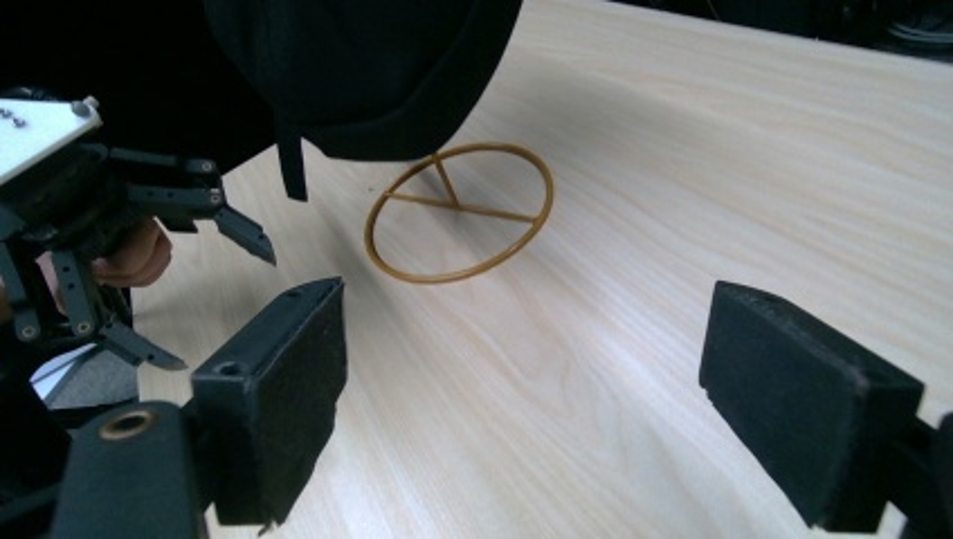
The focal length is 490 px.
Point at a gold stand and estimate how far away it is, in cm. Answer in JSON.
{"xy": [450, 205], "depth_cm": 40.4}
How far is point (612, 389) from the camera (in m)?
0.261
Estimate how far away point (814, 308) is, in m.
0.256
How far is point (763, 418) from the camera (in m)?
0.081
